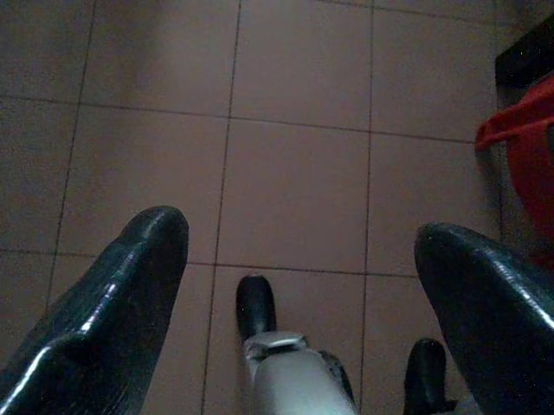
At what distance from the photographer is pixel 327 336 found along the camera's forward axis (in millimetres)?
668

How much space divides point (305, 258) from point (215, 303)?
0.191m

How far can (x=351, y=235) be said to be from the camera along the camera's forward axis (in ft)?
2.309

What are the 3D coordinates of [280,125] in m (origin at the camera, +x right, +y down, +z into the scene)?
(0.000, -0.167, 0.726)

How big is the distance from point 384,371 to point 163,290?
698 millimetres

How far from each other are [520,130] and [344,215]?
1.216ft

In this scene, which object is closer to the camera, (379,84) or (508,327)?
(508,327)

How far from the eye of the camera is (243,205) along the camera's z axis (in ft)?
2.274

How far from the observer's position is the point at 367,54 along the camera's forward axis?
77.7 centimetres

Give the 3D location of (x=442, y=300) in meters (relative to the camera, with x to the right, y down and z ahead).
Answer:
(0.040, 0.023, 0.087)

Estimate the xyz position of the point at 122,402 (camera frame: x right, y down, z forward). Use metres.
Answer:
(-0.029, 0.036, 0.065)

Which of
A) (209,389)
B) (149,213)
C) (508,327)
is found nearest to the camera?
(508,327)

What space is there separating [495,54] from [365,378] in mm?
780

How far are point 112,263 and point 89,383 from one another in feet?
0.069

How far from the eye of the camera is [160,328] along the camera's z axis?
0.271ft

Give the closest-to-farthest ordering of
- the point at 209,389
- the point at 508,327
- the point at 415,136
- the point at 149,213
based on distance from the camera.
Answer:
1. the point at 508,327
2. the point at 149,213
3. the point at 209,389
4. the point at 415,136

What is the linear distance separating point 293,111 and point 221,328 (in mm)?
455

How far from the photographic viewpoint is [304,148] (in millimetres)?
721

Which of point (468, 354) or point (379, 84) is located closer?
point (468, 354)

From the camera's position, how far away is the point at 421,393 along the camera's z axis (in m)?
0.634

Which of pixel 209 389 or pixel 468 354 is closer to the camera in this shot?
pixel 468 354

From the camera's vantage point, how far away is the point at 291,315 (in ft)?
2.185

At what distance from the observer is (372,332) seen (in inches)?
26.73
